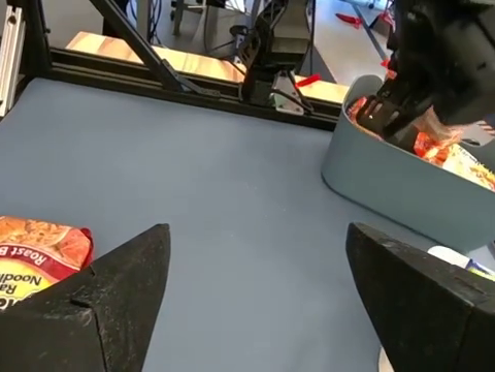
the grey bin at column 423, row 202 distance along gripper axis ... 29.3 centimeters
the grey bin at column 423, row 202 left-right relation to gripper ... Right
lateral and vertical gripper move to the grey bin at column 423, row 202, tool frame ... Right: 22.6 centimeters, then down: 11.5 centimeters
